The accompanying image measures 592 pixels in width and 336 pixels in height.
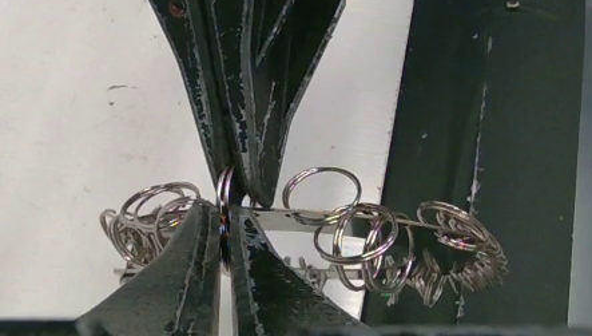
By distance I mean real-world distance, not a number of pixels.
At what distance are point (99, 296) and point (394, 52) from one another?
0.959ft

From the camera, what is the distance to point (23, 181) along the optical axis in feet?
1.50

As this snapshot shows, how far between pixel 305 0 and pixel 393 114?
0.916 feet

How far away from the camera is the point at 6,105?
1.585 ft

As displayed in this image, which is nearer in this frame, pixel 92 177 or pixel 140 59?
pixel 92 177

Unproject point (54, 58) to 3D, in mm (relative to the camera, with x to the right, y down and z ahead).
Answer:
(-216, -98, 496)

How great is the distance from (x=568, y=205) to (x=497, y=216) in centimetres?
4.7

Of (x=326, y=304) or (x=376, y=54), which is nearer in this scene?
(x=326, y=304)

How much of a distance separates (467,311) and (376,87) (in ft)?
0.57

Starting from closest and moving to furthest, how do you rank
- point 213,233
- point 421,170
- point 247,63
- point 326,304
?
point 326,304 → point 213,233 → point 247,63 → point 421,170

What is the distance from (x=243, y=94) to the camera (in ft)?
0.47

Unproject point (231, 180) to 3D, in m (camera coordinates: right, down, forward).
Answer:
(-0.017, 0.003, 0.148)

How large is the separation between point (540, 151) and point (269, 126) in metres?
0.32

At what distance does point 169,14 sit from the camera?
0.14 meters

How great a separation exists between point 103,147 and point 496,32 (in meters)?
0.32

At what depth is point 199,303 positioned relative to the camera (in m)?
0.09

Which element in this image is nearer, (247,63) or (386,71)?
(247,63)

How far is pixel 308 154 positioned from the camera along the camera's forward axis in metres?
0.44

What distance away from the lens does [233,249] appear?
113 millimetres

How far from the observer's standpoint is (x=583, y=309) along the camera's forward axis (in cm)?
39.4

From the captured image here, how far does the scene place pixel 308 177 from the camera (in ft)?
1.42

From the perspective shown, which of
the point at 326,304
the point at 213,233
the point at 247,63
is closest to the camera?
the point at 326,304

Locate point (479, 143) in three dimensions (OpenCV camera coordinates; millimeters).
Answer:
(129, -18, 431)
